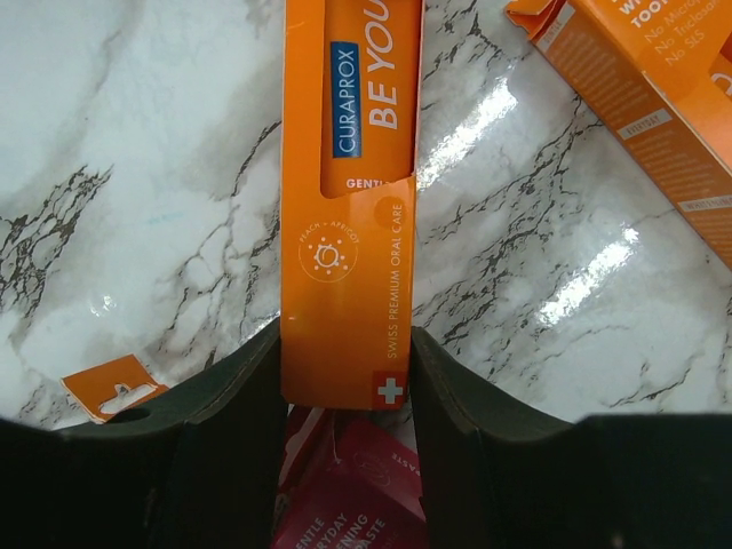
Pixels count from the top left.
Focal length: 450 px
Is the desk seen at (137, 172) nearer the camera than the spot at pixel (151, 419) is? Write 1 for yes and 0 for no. 0
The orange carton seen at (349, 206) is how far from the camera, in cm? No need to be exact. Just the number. 12
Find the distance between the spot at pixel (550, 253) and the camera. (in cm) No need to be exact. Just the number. 15
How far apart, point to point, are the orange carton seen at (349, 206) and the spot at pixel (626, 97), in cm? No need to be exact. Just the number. 8
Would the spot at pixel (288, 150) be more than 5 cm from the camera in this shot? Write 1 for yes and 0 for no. 1
